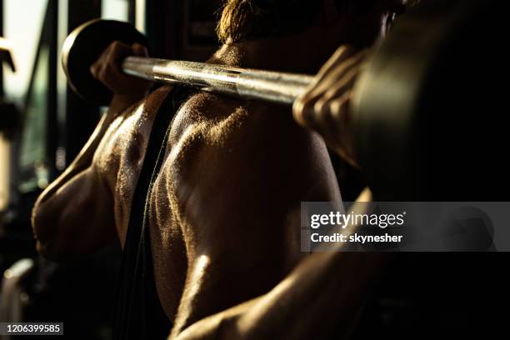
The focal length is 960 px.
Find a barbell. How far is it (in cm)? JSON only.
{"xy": [167, 69], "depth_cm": 179.5}
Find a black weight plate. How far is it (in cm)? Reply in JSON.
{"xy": [90, 52], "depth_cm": 231.9}
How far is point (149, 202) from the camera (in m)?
1.764
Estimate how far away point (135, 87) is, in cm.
219.5
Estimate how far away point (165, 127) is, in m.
1.781
